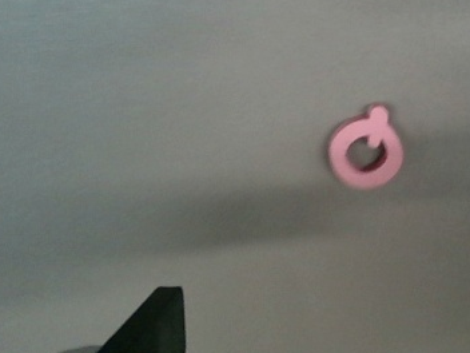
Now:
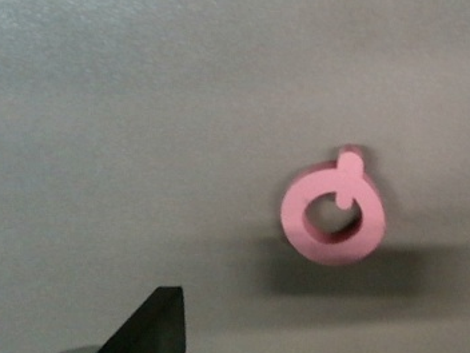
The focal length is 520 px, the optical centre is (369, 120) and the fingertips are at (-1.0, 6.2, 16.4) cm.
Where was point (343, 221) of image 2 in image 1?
[373, 156]
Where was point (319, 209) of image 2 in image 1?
[356, 148]
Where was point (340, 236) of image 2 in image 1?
[371, 167]
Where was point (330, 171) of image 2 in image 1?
[363, 121]
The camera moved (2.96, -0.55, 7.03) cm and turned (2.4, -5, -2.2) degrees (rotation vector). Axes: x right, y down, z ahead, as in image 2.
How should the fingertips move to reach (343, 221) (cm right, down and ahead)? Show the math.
In image 1: (373, 156)
Lens distortion: small
Corrected for the turn = (373, 156) rotated by (-2.4, 5, 2.2) degrees = (417, 179)
Shift in x = 417 - 343 = 74 px
Pixels from centre = 417 - 369 = 48 px
Depth = (focal length * move right - pixels from centre * move ahead) / shift = (520 * 2.96 - 48 * 7.03) / 74 = (1539.2 - 337.44) / 74 = 1201.76 / 74 = 16.2 cm
Right of the camera = (x - centre x) * depth / focal length = (343 - 369) * 16.2 / 520 = -0.8 cm
Down from the camera = (y - centre y) * depth / focal length = (221 - 120) * 16.2 / 520 = 3.1 cm
Offset = (right, down, depth) - fingertips = (-0.8, 3.1, 16.2) - (-1.0, 6.2, 16.4) = (0.2, -3.1, -0.2) cm
Between the fingers? no
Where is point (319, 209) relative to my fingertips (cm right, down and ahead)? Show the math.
In image 1: (356, 148)
Lens distortion: small
Corrected for the turn = (356, 148) rotated by (-2.4, 5, 2.2) degrees = (400, 170)
Shift in x = 400 - 319 = 81 px
Pixels from centre = 400 - 369 = 31 px
Depth = (focal length * move right - pixels from centre * move ahead) / shift = (520 * 2.96 - 31 * 7.03) / 81 = (1539.2 - 217.93) / 81 = 1321.27 / 81 = 16.3 cm
Right of the camera = (x - centre x) * depth / focal length = (319 - 369) * 16.3 / 520 = -1.6 cm
Down from the camera = (y - centre y) * depth / focal length = (209 - 120) * 16.3 / 520 = 2.8 cm
Offset = (right, down, depth) - fingertips = (-1.6, 2.8, 16.3) - (-1.0, 6.2, 16.4) = (-0.6, -3.4, -0.1) cm
Between the fingers? no
